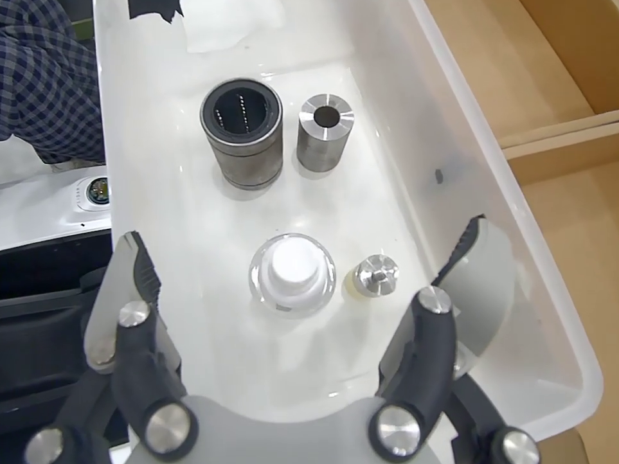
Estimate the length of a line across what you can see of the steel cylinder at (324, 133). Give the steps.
Physical size ≈ 3.5 cm
Edge pixels: (299, 124), (346, 142)
Size in pixels = sqrt((346 - 299)^2 + (142 - 124)^2) = 50 px
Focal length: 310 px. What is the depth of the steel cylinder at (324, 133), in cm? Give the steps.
Depth = focal length * physical size / size in pixels = 310 * 3.5 / 50 = 21.7 cm
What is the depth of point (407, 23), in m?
0.193
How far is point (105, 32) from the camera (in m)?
0.175
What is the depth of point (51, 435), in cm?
6.7
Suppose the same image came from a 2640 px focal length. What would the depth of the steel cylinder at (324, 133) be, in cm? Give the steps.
Depth = focal length * physical size / size in pixels = 2640 * 3.5 / 50 = 184.8 cm
